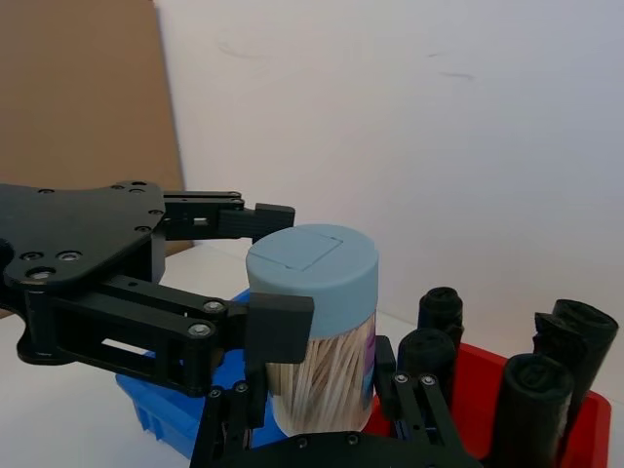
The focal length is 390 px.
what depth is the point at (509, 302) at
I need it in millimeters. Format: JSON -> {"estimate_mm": 465}
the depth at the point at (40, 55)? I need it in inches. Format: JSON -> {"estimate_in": 23}
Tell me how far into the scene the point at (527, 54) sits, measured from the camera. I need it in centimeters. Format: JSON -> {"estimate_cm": 37}
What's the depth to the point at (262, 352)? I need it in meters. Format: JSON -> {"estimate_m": 0.11}
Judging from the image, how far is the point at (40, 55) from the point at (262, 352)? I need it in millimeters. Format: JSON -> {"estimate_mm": 679}
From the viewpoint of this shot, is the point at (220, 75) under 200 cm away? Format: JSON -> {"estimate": true}
